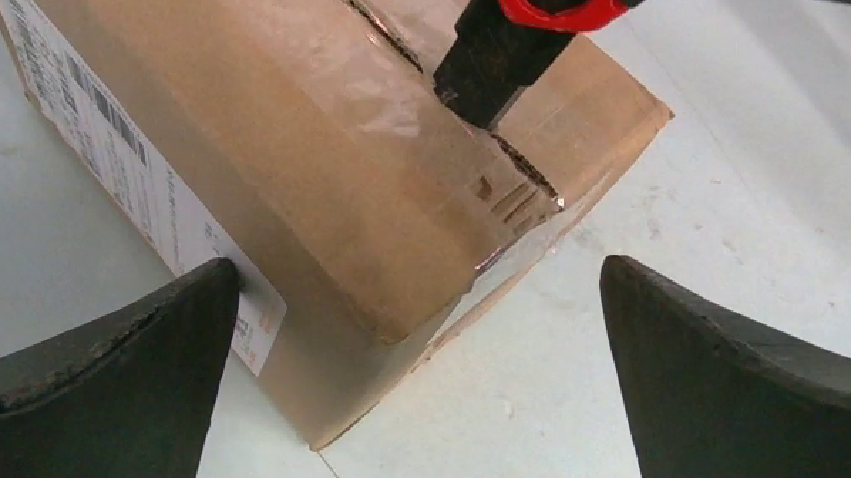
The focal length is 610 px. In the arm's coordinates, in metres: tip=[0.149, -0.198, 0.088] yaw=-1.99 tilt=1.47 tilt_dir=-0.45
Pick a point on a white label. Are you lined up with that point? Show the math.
White label: at (184, 234)
Where the gripper would land if lowered straight down: (419, 271)
Gap right in the picture ~ -0.059 m
Gap up in the picture ~ 0.014 m
Picture right, in the arm's axes = (cos(yaw), sin(yaw)) = (cos(-1.99), sin(-1.99)) = (-0.407, -0.913)
Picture up, in the arm's axes = (-sin(yaw), cos(yaw)) = (0.913, -0.407)
Move = gap right * picture right + gap up * picture up = -0.059 * (-0.407, -0.913) + 0.014 * (0.913, -0.407) = (0.037, 0.048) m
Goal = tip + move = (0.149, -0.198) + (0.037, 0.048) = (0.186, -0.150) m
Length of the move = sqrt(0.037**2 + 0.048**2) = 0.061 m
Lined up (within 0.02 m)? 0.061 >= 0.02, so no
